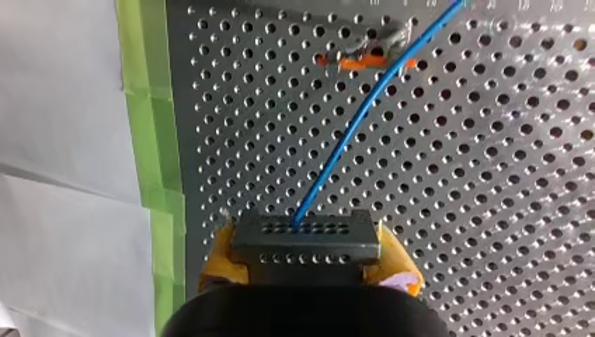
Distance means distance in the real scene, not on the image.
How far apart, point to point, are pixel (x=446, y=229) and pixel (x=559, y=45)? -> About 6 inches
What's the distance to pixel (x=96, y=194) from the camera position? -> About 18 inches
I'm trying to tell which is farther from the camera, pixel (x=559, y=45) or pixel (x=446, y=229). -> Pixel (x=446, y=229)
